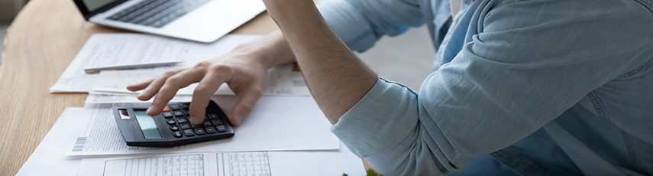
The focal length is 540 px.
Query: how big is the white paper seen at (250, 135) lengthwise
Result: 11.4 in
Query: What is the real-world size of the pen seen at (128, 66) at its longest?
Result: 5.1 in
Query: I'd like the distance from the camera to the pen seen at (128, 66).
Result: 28.9 in
Query: What is the depth value of the white paper seen at (250, 135)?
Result: 23.5 in
Query: Give me the range from the camera to the calculator seen at (171, 126).
Result: 23.0 in
